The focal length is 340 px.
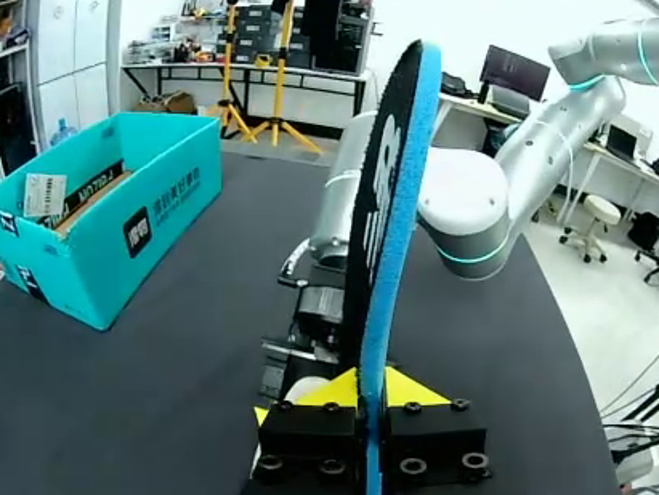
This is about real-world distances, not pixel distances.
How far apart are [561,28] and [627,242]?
2213 mm

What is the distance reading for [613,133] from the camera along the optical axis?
85.28 inches

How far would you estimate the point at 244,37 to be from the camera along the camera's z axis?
227.8cm

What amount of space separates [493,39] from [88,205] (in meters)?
3.04

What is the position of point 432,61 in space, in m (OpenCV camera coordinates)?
(0.026, -0.049, 0.077)

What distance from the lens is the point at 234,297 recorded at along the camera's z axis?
1.501ft

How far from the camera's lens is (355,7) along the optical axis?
7.002 feet

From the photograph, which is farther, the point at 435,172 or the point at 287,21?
the point at 287,21

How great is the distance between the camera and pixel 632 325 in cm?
149.2

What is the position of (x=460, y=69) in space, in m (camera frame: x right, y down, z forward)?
(1.096, -1.549, 2.478)

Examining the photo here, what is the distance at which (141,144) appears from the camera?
0.65 meters

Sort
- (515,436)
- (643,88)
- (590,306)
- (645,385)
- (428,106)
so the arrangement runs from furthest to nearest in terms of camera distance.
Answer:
(643,88) > (590,306) > (645,385) > (515,436) > (428,106)

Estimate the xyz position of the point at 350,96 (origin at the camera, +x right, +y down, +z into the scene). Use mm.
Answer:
(162, -1368, 2864)

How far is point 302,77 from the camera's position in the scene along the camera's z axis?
2834 mm

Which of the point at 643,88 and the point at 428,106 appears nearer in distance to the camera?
the point at 428,106

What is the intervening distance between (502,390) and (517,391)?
0.02 meters

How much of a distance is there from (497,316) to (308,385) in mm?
363

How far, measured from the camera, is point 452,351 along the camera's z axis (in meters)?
0.42

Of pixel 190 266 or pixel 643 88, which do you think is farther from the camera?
pixel 643 88

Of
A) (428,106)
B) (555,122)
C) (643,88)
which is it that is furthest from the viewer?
(643,88)

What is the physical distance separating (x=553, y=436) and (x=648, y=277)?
2.85m

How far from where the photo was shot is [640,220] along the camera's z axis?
7.688ft

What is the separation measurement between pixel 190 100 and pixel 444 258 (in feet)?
10.95
